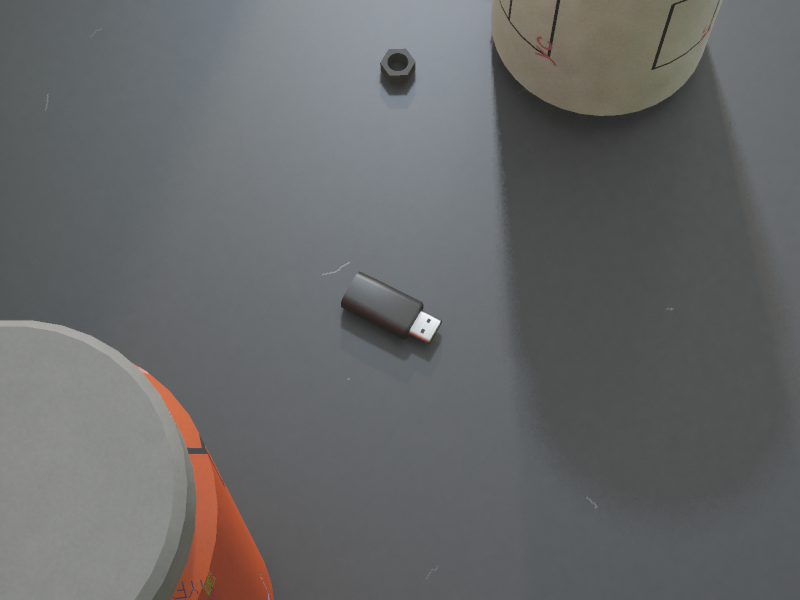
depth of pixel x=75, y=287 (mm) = 400
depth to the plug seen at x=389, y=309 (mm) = 388
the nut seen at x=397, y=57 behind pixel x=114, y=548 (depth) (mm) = 198
